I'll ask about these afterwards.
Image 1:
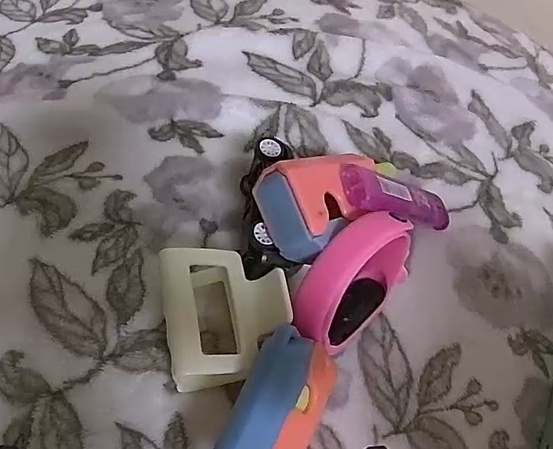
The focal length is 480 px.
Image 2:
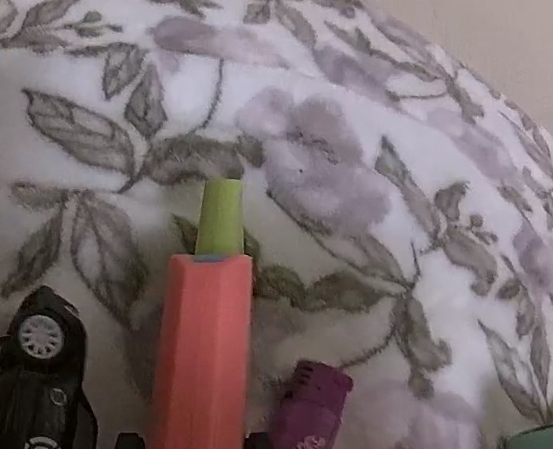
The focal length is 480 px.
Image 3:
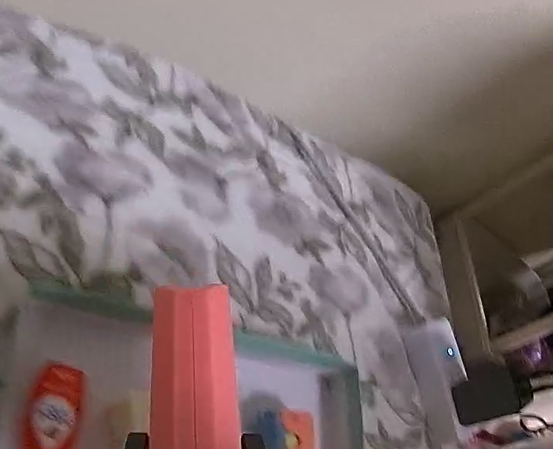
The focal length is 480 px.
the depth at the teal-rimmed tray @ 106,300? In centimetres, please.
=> 24.0 centimetres
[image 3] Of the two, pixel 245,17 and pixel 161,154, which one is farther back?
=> pixel 245,17
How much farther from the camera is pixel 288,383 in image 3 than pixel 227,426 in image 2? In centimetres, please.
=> 22.6 centimetres
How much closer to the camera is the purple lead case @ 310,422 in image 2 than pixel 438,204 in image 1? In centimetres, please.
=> 11.2 centimetres
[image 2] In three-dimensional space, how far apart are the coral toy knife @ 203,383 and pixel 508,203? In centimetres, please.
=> 22.9 centimetres
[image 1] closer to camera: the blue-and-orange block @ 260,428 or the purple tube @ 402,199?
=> the blue-and-orange block
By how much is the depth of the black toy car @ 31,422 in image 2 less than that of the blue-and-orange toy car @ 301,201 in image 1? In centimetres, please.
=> 9.5 centimetres
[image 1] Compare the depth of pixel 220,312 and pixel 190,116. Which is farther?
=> pixel 190,116
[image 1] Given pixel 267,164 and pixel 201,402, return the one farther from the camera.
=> pixel 267,164
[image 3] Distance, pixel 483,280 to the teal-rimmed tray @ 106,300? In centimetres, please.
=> 68.7 centimetres
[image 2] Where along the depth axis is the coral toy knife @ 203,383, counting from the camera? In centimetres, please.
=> 9.9 centimetres
